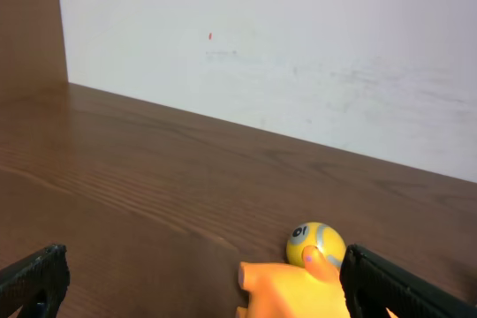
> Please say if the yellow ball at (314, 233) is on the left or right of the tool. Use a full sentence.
With the gripper as reference, the yellow ball at (314, 233) sits to the right.
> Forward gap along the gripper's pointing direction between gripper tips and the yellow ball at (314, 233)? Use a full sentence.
The axial distance from the jaws to the yellow ball at (314, 233) is 0.150 meters.
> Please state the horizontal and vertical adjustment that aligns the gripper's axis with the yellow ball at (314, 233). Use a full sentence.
To center the yellow ball at (314, 233) on the tool axis, the gripper moves 0.112 meters right and 0.117 meters down.
